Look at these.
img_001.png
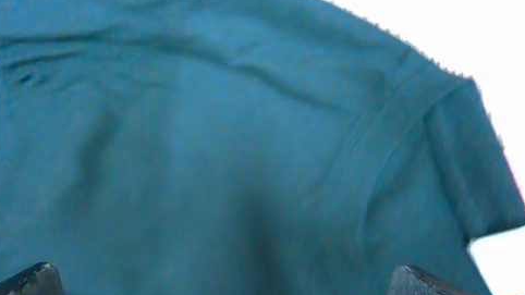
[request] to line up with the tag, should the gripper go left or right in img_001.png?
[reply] right
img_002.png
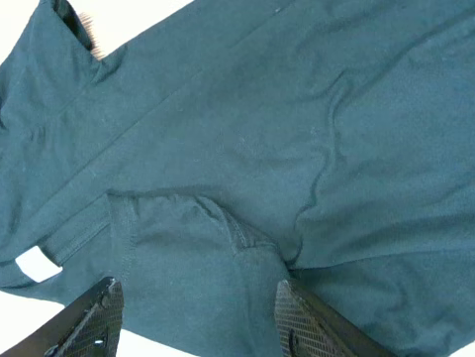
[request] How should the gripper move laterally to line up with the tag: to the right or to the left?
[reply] left
